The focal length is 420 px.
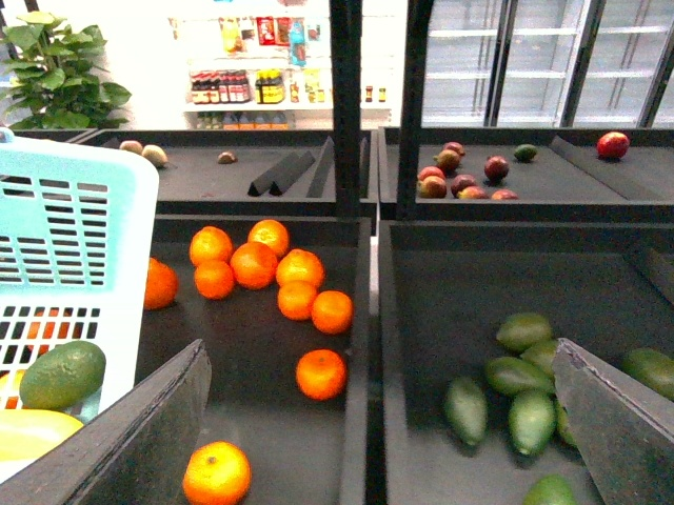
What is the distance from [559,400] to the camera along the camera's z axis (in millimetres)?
91

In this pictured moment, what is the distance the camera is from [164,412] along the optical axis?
0.256 feet

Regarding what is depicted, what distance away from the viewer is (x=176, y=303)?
0.71 metres

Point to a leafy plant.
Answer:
[58, 68]

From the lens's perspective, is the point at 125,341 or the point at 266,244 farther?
the point at 266,244

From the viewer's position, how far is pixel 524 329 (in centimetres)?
68.2

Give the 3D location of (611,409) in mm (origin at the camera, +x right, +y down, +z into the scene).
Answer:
(53, 30, 80)

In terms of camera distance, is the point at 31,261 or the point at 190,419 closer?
the point at 190,419

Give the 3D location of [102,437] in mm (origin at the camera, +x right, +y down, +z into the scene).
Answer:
(-39, 30, 68)

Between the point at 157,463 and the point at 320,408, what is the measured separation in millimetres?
553

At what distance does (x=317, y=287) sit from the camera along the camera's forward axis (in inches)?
31.37

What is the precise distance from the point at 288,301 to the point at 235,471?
30.7 centimetres

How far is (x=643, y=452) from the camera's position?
2.82 inches

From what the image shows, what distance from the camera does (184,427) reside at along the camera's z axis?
0.287ft

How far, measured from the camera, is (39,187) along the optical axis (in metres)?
0.38

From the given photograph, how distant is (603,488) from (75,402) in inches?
18.17

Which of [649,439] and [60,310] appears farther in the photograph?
[60,310]

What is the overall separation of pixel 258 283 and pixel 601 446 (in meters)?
0.76
